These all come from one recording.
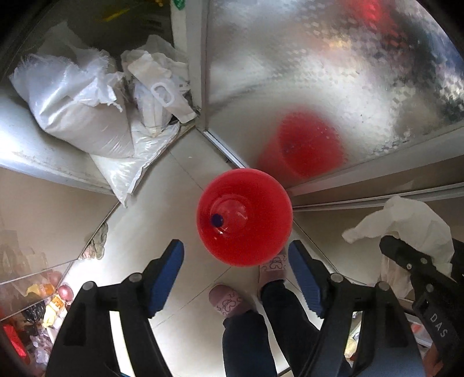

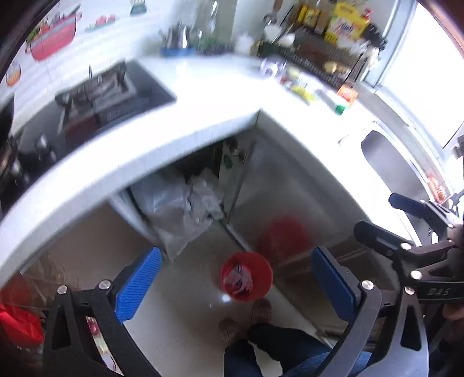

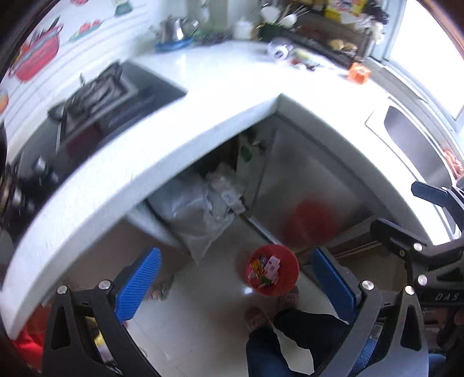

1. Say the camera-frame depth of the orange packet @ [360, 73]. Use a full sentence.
The orange packet @ [360, 73] appears at a camera distance of 32.6cm.
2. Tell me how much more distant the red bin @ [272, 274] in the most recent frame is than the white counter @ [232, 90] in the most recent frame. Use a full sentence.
Seen from the camera, the red bin @ [272, 274] in the most recent frame lies further off than the white counter @ [232, 90] in the most recent frame by about 53.6cm.
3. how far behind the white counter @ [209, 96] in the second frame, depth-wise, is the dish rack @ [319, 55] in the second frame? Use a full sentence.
The dish rack @ [319, 55] in the second frame sits deeper in the scene than the white counter @ [209, 96] in the second frame, by 19.4cm.
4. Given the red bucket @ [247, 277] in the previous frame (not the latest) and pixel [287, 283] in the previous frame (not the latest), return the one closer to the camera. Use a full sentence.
Checking the red bucket @ [247, 277] in the previous frame (not the latest) against pixel [287, 283] in the previous frame (not the latest), the one with less depth is pixel [287, 283] in the previous frame (not the latest).
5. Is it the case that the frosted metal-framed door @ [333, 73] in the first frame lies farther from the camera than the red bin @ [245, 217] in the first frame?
nope
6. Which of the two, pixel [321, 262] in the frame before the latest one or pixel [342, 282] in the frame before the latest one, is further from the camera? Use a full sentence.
As for pixel [321, 262] in the frame before the latest one and pixel [342, 282] in the frame before the latest one, the farther away is pixel [321, 262] in the frame before the latest one.
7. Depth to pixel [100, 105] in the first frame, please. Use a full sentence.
The photo places pixel [100, 105] in the first frame at a depth of 23.7cm.
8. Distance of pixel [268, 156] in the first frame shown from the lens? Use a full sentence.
The range from the camera to pixel [268, 156] in the first frame shown is 38.8cm.
